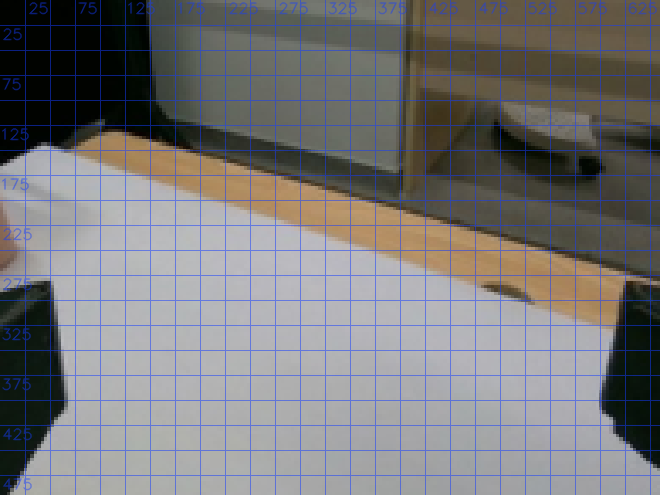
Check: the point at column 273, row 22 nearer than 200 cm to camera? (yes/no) Yes
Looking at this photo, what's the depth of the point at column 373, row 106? 159 cm
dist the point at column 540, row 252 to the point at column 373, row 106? 115 cm
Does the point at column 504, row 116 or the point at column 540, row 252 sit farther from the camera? The point at column 504, row 116
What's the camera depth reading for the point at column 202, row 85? 182 cm
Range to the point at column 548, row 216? 160 cm
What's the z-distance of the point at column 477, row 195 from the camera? 170 cm
